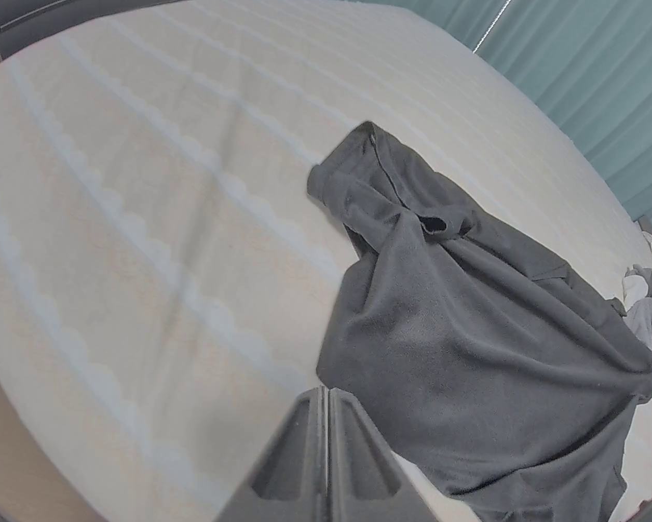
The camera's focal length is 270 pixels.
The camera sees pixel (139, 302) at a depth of 13.7 cm.
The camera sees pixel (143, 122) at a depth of 19.0 cm.
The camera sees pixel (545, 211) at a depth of 35.5 cm.
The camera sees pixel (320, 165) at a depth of 21.7 cm.
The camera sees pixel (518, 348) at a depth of 18.7 cm.
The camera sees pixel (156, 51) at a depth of 24.1 cm.
